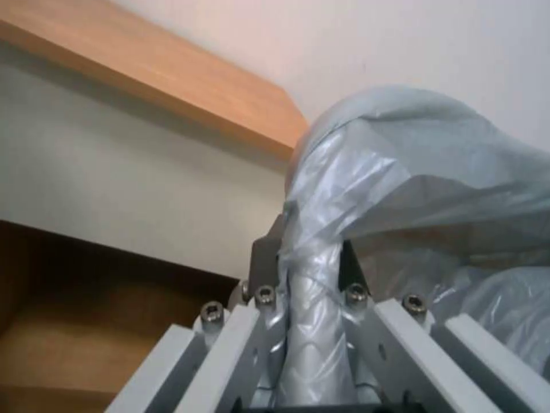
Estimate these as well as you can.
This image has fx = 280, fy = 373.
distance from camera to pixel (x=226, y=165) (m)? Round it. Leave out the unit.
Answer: 0.33
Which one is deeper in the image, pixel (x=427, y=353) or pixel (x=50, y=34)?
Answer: pixel (x=50, y=34)
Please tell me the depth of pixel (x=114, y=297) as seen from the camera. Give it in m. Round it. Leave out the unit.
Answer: 0.55
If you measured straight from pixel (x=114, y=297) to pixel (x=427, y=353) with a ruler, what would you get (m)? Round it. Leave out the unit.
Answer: 0.60
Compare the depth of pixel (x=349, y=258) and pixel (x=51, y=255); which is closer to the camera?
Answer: pixel (x=349, y=258)
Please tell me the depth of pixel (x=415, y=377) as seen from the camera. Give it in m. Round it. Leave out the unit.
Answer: 0.07
